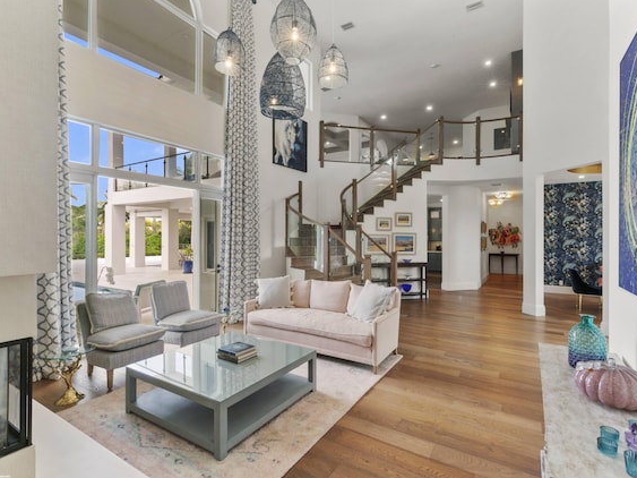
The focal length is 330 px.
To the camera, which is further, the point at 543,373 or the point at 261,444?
the point at 261,444

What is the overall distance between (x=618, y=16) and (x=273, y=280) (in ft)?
13.2

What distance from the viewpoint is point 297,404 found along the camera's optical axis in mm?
2801

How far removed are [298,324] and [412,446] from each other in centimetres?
190

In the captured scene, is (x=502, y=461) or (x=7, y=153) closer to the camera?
(x=7, y=153)

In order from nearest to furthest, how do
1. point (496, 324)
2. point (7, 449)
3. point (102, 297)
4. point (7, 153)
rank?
point (7, 153) → point (7, 449) → point (102, 297) → point (496, 324)

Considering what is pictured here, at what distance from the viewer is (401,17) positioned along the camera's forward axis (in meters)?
6.55

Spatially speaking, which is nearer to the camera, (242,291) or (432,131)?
(242,291)

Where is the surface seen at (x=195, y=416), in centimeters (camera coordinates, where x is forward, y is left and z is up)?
(250, 92, -132)

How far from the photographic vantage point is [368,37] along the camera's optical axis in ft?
23.9

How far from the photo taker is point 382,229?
25.6ft

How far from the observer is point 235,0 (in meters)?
5.62

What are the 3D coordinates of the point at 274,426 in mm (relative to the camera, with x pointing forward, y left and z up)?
(2500, 328, -1405)

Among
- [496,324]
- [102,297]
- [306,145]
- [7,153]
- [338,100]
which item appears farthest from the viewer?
[338,100]

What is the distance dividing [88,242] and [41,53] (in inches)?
130

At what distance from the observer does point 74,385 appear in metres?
3.22

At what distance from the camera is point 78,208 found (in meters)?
3.92

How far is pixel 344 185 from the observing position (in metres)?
8.15

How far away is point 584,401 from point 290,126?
263 inches

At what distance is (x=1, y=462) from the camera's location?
1402 millimetres

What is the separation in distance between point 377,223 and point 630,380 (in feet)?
21.7

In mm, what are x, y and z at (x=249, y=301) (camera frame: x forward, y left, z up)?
(4470, 920, -842)

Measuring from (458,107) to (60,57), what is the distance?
435 inches
